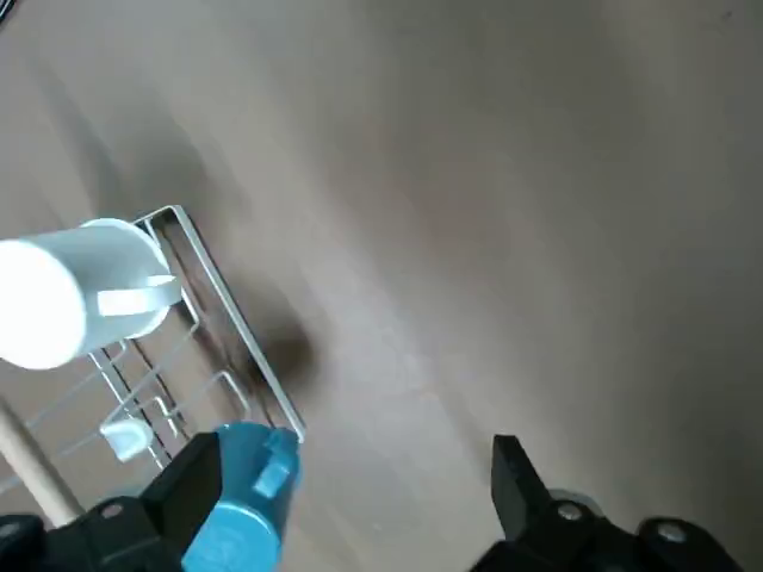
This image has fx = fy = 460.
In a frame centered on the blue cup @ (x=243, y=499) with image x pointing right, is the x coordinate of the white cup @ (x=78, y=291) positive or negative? Negative
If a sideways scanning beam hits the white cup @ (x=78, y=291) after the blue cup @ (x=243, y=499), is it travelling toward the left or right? Left
